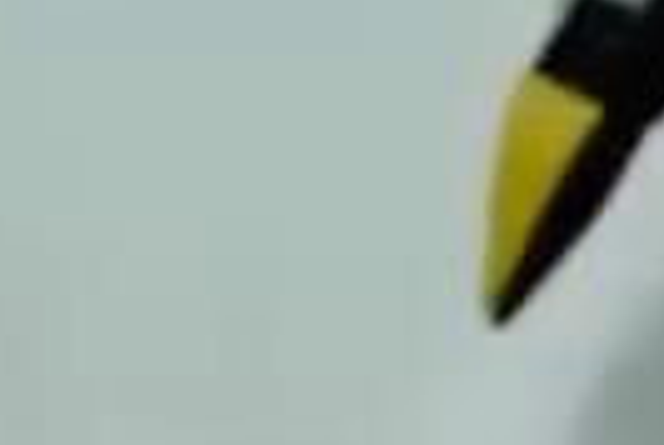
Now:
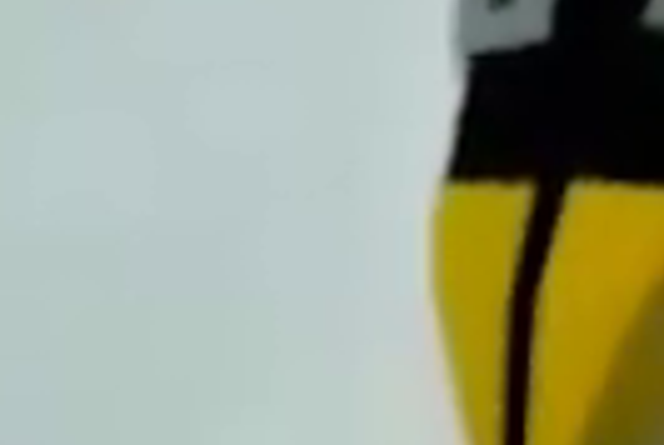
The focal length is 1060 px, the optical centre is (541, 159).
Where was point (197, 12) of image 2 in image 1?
[389, 89]
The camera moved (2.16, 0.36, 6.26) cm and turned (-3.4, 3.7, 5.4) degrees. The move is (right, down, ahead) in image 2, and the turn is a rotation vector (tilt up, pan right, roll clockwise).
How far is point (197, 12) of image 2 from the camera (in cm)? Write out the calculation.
In image 1: (389, 89)
Lens distortion: too large to triangulate
Depth by eye ≈ 29.8 cm
